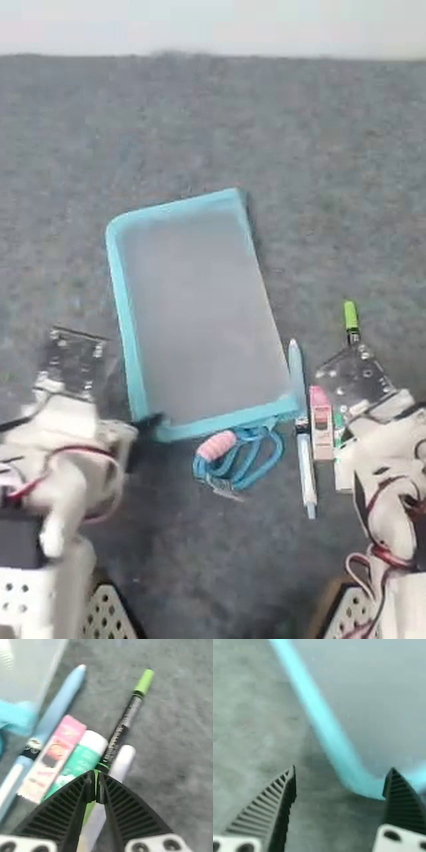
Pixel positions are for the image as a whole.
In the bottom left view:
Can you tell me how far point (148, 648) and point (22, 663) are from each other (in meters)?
0.112

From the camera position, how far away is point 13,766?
0.438 ft

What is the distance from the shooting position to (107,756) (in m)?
0.151

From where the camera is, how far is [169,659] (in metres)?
0.193

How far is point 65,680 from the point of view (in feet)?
0.521

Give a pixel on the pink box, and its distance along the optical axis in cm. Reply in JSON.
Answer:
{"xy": [52, 763], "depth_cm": 13.2}

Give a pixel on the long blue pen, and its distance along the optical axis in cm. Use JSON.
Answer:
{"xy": [54, 705], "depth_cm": 14.5}

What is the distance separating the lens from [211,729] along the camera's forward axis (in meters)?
0.194

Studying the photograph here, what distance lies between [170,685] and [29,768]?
0.143 meters

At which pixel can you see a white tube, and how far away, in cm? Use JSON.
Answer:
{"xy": [118, 765], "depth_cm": 15.2}

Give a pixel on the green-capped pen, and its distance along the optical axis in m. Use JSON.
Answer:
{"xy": [127, 714], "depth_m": 0.162}

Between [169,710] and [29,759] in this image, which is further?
[169,710]

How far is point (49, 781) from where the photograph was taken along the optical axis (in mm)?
131

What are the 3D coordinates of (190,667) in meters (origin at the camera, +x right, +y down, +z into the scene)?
(0.084, -0.078, 0.199)

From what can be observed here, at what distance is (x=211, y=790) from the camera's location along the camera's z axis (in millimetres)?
182

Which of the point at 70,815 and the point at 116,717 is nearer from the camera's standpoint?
the point at 70,815

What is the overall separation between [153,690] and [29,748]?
0.386ft

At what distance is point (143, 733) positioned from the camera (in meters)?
0.171

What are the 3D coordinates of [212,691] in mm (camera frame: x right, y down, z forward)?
(108, -55, 203)

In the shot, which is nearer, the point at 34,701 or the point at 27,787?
the point at 27,787

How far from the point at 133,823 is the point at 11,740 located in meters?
0.101
